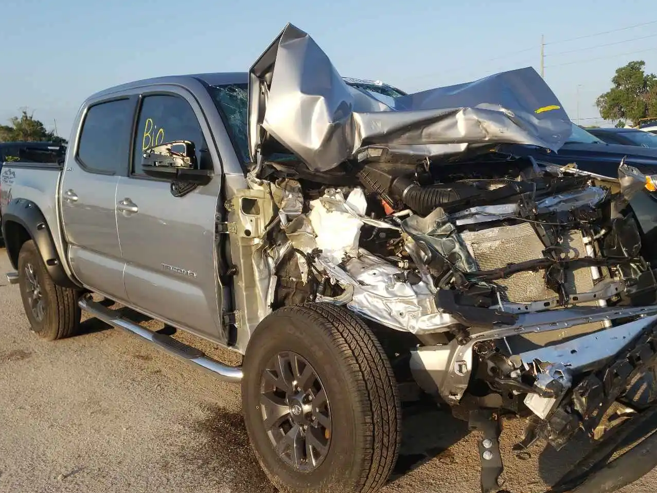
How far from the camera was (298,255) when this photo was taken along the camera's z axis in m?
3.37

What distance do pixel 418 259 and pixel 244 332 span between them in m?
1.15

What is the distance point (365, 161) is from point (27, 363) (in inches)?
141

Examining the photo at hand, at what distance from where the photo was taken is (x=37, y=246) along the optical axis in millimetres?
5413

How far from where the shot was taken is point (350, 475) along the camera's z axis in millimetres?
2588

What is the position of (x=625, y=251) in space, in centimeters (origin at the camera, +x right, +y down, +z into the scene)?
(163, 3, 343)

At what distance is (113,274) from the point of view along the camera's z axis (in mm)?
4559

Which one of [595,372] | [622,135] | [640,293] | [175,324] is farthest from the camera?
[622,135]

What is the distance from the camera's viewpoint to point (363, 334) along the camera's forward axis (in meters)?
2.68

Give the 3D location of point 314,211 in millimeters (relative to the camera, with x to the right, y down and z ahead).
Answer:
(-72, -176, 3270)

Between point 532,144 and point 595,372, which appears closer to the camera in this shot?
point 595,372

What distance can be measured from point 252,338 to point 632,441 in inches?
70.3

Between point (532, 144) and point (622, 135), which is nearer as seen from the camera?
point (532, 144)

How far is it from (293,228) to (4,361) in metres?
3.41

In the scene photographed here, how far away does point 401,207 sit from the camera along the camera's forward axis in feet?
10.4

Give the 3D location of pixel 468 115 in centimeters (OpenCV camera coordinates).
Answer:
(74, -69, 338)

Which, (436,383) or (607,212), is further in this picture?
(607,212)

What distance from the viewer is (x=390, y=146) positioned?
335 cm

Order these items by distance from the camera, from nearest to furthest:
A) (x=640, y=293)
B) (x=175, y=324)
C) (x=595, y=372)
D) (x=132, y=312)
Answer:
(x=595, y=372) → (x=640, y=293) → (x=175, y=324) → (x=132, y=312)

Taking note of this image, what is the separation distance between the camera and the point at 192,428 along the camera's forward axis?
3888 mm

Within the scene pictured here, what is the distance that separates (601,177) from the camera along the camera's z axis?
11.6 feet

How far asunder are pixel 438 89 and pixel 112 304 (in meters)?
4.25

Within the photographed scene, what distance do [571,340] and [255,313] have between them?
5.39 ft
